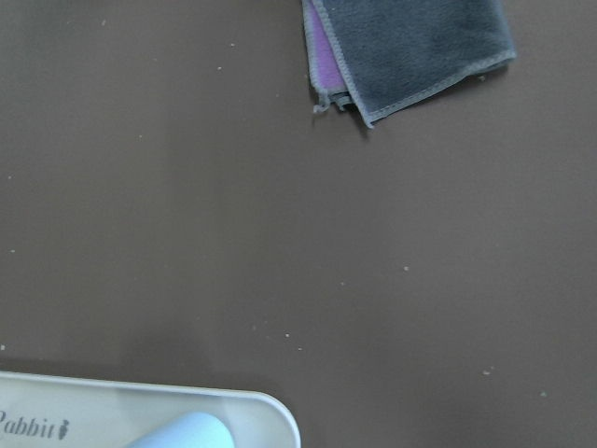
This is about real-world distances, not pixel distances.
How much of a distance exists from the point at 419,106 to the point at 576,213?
0.121 m

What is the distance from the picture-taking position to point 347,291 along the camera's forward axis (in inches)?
11.87

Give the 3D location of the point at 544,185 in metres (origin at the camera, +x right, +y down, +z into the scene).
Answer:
(0.158, -0.024, 0.278)

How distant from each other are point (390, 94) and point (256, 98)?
9.8cm

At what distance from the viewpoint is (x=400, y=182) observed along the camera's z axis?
29.6 centimetres

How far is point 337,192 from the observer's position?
0.305m

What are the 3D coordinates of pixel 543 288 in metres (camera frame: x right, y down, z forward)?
(0.156, 0.042, 0.276)

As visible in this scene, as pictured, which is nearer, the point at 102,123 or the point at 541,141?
the point at 541,141

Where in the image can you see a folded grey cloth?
[410,47]

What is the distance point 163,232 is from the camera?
33.2 centimetres

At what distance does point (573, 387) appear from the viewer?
0.271 metres

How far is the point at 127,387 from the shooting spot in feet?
1.088

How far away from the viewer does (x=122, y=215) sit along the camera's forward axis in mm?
339

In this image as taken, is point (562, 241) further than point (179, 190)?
No

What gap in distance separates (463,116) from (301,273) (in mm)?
154

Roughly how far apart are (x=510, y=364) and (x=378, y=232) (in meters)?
0.120

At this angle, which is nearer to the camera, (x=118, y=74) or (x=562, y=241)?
(x=562, y=241)

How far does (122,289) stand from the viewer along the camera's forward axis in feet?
1.107
